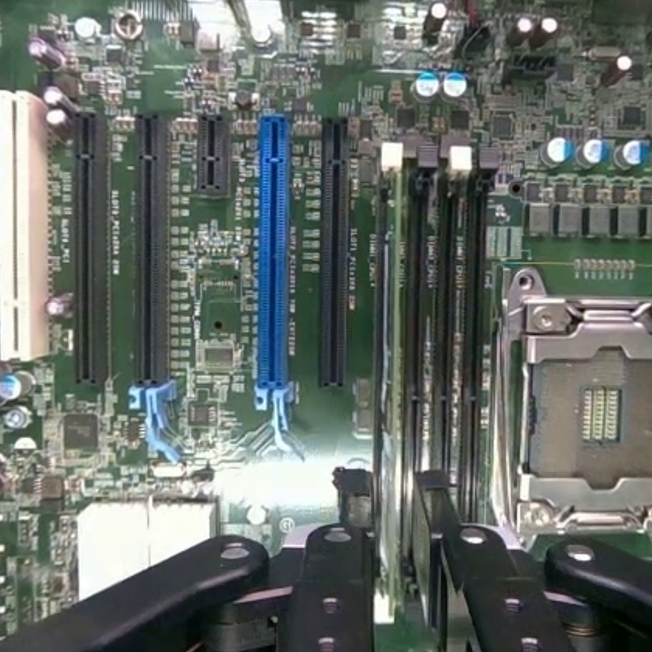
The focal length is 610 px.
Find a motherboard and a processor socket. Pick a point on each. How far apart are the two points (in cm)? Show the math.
Motherboard: at (188, 306), depth ≈ 21.2 cm
Processor socket: at (598, 413), depth ≈ 21.8 cm
Difference in the image plane ≈ 14.9 cm
Depth difference = 21.8 - 21.2 = 0.6 cm
Distance = √(difference in the image plane² + depth difference²) = √(14.9² + 0.6²) = 14.9 cm
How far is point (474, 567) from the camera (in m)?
0.097
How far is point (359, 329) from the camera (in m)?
0.215
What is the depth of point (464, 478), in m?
0.218
